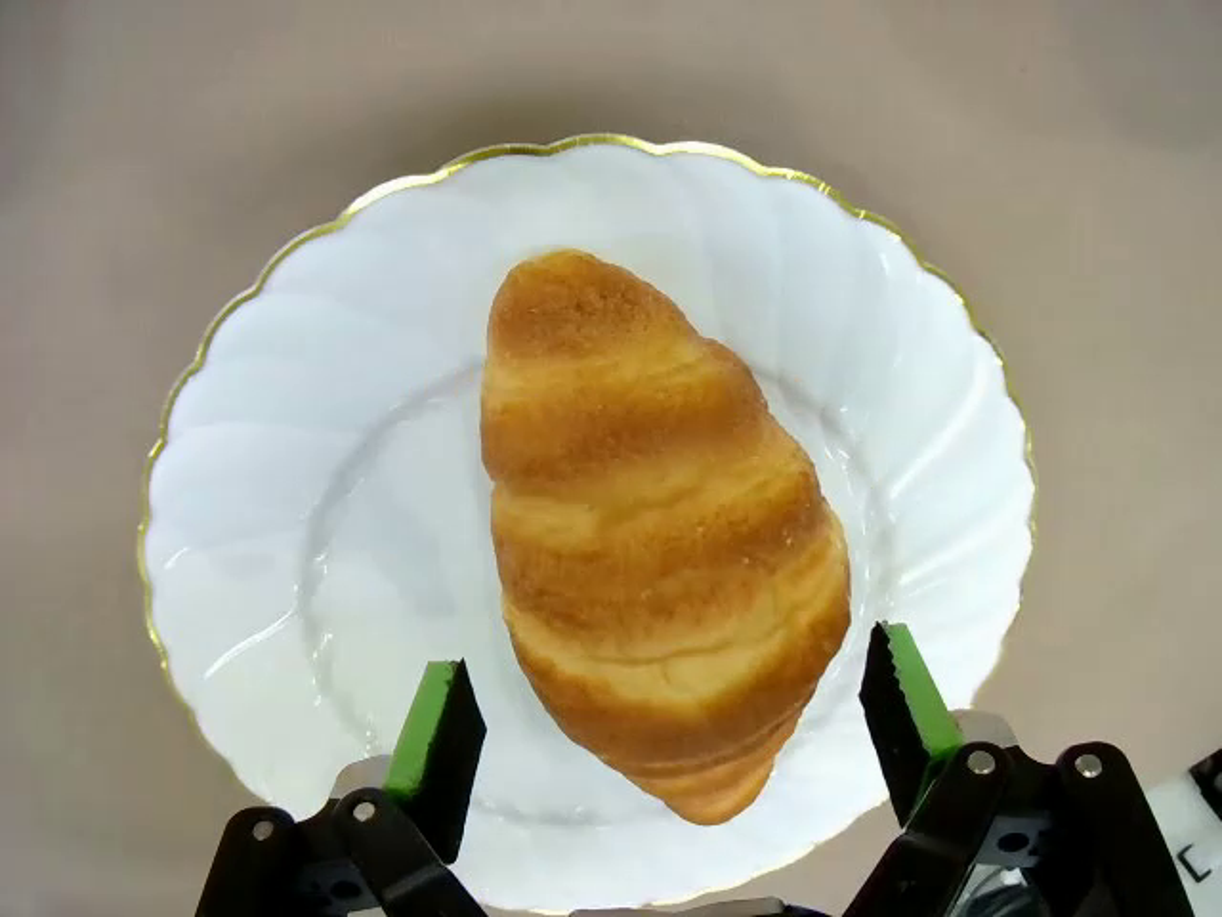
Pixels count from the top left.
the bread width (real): 6.4 cm
